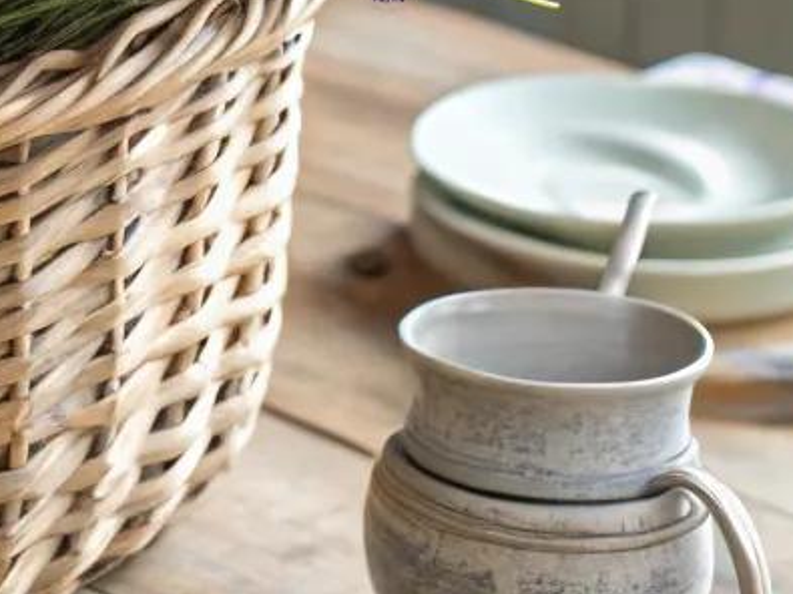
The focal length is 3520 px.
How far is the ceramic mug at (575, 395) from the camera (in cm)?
107.9
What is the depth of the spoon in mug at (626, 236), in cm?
125.1
